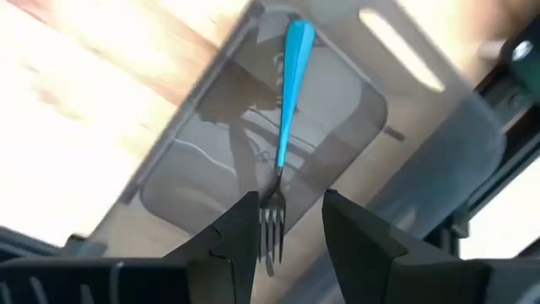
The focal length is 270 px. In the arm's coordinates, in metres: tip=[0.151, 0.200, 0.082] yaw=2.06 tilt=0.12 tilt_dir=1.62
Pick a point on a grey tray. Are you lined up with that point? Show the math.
Grey tray: pixel (337, 111)
Where the gripper would land: (268, 127)
Error right in the picture ≈ 0.050 m
Error up in the picture ≈ 0.011 m
Picture right, in the arm's axes = (cos(yaw), sin(yaw)) = (cos(2.06), sin(2.06)) = (-0.470, 0.883)
Picture up, in the arm's axes = (-sin(yaw), cos(yaw)) = (-0.883, -0.470)
Move = error right × picture right + error up × picture up = 0.050 × (-0.470, 0.883) + 0.011 × (-0.883, -0.470) = (-0.033, 0.039) m
New position = tip + move = (0.151, 0.200) + (-0.033, 0.039) = (0.118, 0.239) m
Distance to move = √((-0.033)² + 0.039²) = 0.051 m
Lined up (within 0.02 m)? 0.051 ≥ 0.02, so no
